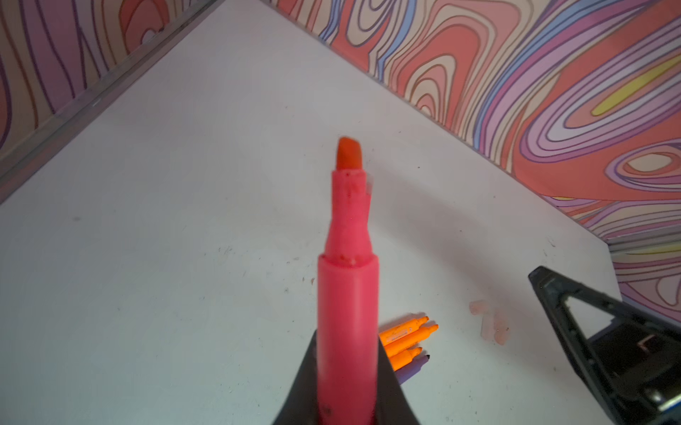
Of point 376,361 and point 570,245, which sits deeper in the scene?
1) point 376,361
2) point 570,245

2) point 570,245

If I drew a straight line from point 308,353 to point 397,329, how long would it be?
1) 17.4 centimeters
2) 27.7 centimeters
3) 70.9 centimeters
4) 44.3 centimeters

2) 27.7 centimeters

Let me check the distance from point 570,245 to point 189,300.
1) 117.8 centimeters
2) 82.4 centimeters

2) 82.4 centimeters

Which one is closer up, point 397,329 or point 476,144?
1) point 397,329
2) point 476,144

1) point 397,329

What is the depth value of point 189,300?
1) 13.8 centimeters
2) 25.2 centimeters

2) 25.2 centimeters

From the camera, how far is point 608,147?
1) 52.1 centimeters
2) 132.4 centimeters
3) 32.7 centimeters
4) 83.1 centimeters

1) 52.1 centimeters

